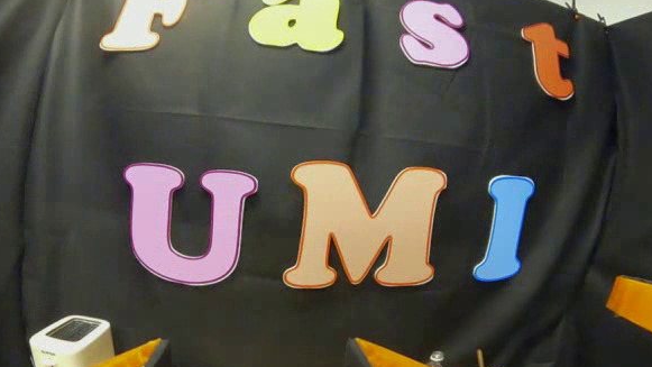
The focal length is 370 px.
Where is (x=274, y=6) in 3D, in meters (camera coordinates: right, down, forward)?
(-0.108, -0.487, 0.766)

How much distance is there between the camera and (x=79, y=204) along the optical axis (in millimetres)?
684

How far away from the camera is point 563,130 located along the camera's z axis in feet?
2.81

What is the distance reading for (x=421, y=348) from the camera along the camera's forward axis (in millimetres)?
784

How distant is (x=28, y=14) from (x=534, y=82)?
1.42 m

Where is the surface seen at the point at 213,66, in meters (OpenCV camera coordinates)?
(-0.246, -0.302, 0.744)

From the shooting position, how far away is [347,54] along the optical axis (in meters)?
0.78

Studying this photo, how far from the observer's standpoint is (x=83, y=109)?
702 mm

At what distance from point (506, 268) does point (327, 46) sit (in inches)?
29.55

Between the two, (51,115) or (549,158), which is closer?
(51,115)

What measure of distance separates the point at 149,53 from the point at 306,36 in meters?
0.38

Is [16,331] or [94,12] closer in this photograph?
[16,331]

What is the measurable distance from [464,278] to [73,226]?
939 millimetres

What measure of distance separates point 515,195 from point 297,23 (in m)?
0.71

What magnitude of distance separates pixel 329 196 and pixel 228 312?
0.36m

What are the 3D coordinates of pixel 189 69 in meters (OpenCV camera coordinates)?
(-0.304, -0.300, 0.738)

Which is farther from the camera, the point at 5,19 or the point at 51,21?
the point at 51,21

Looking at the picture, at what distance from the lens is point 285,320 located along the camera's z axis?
2.415 ft

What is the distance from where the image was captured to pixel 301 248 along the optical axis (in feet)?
2.41

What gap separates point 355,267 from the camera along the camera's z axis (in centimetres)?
74.8

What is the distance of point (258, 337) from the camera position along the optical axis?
2.383ft
